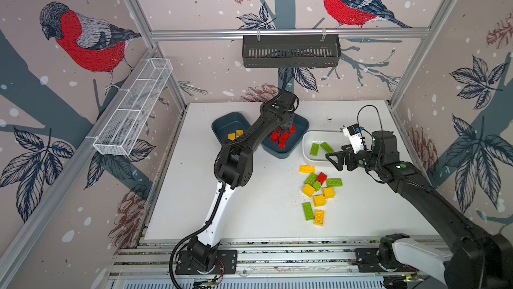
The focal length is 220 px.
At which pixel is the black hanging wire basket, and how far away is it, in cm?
(323, 50), 97.4 cm
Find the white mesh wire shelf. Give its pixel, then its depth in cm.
(132, 112), 78.8 cm
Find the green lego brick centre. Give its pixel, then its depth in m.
(311, 180), 0.941 m
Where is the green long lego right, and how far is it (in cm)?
(331, 183), 93.5 cm
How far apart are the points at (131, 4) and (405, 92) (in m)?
1.333
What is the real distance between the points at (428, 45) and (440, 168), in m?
0.541
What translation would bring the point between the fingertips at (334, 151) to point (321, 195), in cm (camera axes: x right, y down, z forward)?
-3.5, 18.4, 6.0
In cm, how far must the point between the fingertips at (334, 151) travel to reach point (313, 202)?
22.6
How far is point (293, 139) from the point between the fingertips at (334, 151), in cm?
25.4
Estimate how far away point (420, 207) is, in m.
0.585
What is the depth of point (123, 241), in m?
0.794
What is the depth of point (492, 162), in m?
0.681
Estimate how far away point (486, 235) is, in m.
0.420
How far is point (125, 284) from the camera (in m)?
0.713
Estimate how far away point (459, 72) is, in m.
0.811
